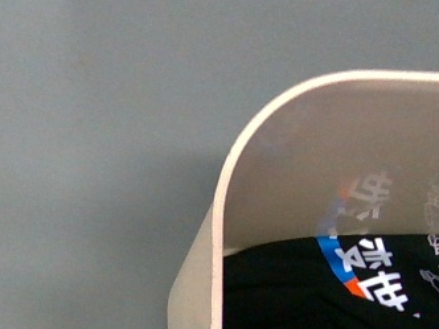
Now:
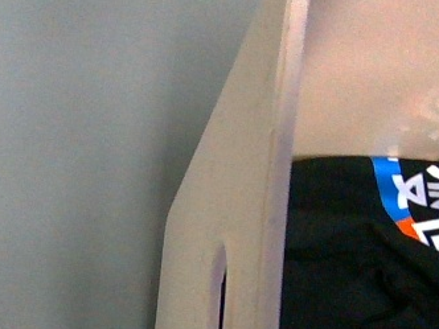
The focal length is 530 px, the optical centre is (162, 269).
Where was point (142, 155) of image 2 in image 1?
[164, 161]
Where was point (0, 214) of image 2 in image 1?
[35, 227]
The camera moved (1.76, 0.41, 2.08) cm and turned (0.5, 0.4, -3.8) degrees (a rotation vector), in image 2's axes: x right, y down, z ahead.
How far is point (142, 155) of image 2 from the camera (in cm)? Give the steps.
In image 1: (164, 161)
Lens distortion: small
With the camera's turn undone = (164, 161) rotated by (-0.5, -0.4, 3.8) degrees = (167, 166)
Parallax in x = 167 - 142 = 25 px
Pixels from centre = 167 - 162 = 5 px
Depth = (focal length * move right - pixels from centre * move ahead) / parallax = (530 * 1.76 - 5 * 2.08) / 25 = (932.8 - 10.4) / 25 = 922.4 / 25 = 36.9 cm
